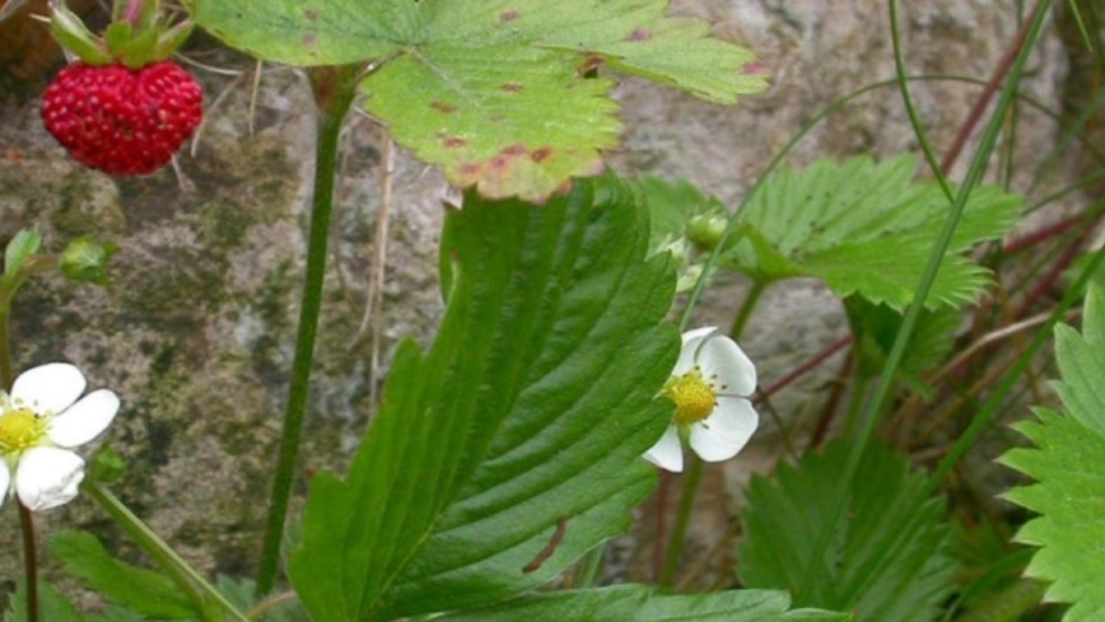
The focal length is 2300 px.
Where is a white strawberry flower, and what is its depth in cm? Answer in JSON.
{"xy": [28, 442], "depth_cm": 17.7}
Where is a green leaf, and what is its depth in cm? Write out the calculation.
Pixel: (867, 232)
Edge pixels: (743, 223), (1004, 232)
Size in the image = √((1004 - 743)² + (232 - 223)²) = 261 px
True size ≈ 2.8 cm
Distance from the camera = focal length · true size / size in the image = 2300 · 2.8 / 261 = 24.7 cm
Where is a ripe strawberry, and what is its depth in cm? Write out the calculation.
Pixel: (123, 114)
Edge pixels: (42, 115), (202, 114)
Size in the image = √((202 - 42)² + (115 - 114)²) = 160 px
True size ≈ 1.2 cm
Distance from the camera = focal length · true size / size in the image = 2300 · 1.2 / 160 = 17.2 cm
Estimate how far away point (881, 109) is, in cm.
29.4
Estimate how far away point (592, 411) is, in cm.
18.1
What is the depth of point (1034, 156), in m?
0.32
